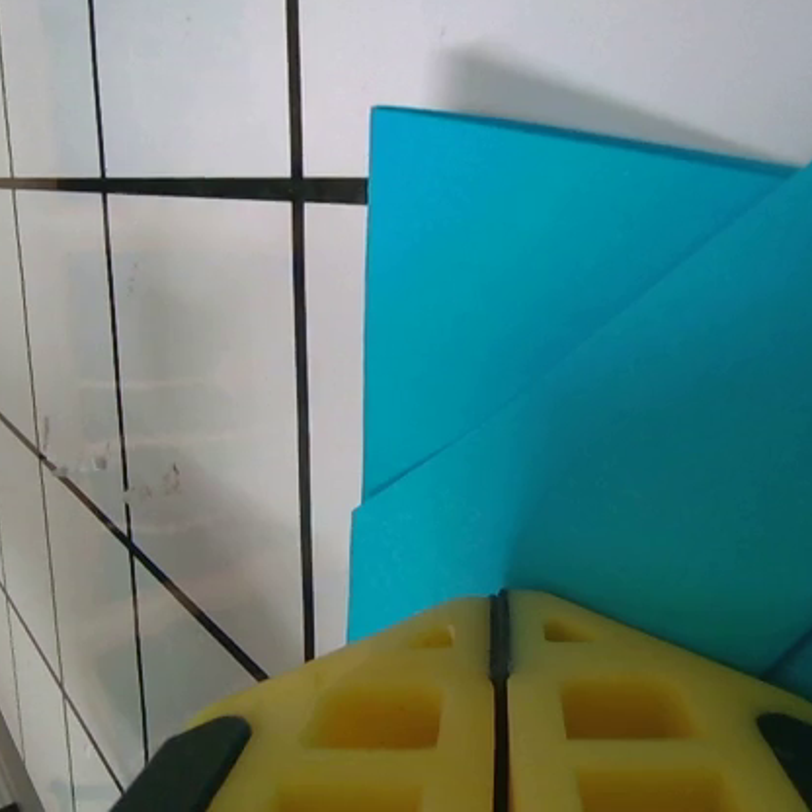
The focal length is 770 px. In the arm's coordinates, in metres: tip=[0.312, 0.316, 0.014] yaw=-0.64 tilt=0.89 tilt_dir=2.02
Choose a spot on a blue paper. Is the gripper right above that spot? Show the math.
Blue paper: pixel (752, 432)
Where the gripper would land: (534, 622)
Gap right in the image: about 0.033 m
Gap up in the image: about 0.029 m
Image right, in the arm's axes = (cos(yaw), sin(yaw)) = (cos(-0.64), sin(-0.64)) = (0.802, -0.597)
Image up, in the arm's axes = (-sin(yaw), cos(yaw)) = (0.597, 0.802)
Move = gap right * image right + gap up * image up = 0.033 * (0.802, -0.597) + 0.029 * (0.597, 0.802) = (0.044, 0.004) m
New position = tip + move = (0.312, 0.316) + (0.044, 0.004) = (0.356, 0.320) m
Length of the move = sqrt(0.044^2 + 0.004^2) = 0.044 m
Lined up (within 0.02 m)? 0.044 >= 0.02, so no
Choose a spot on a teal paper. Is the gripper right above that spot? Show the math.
Teal paper: pixel (518, 231)
Where the gripper would land: (534, 622)
Gap right in the image: about 0.007 m, ignoring height (the point only appears left of the landing spot because of the viewpoint)
Gap up in the image: about 0.048 m
Image right, in the arm's axes = (cos(yaw), sin(yaw)) = (cos(-0.64), sin(-0.64)) = (0.802, -0.597)
Image up, in the arm's axes = (-sin(yaw), cos(yaw)) = (0.597, 0.802)
Move = gap right * image right + gap up * image up = 0.007 * (0.802, -0.597) + 0.048 * (0.597, 0.802) = (0.034, 0.034) m
New position = tip + move = (0.312, 0.316) + (0.034, 0.034) = (0.346, 0.350) m
Length of the move = sqrt(0.034^2 + 0.034^2) = 0.048 m
Lined up (within 0.02 m)? 0.048 >= 0.02, so no
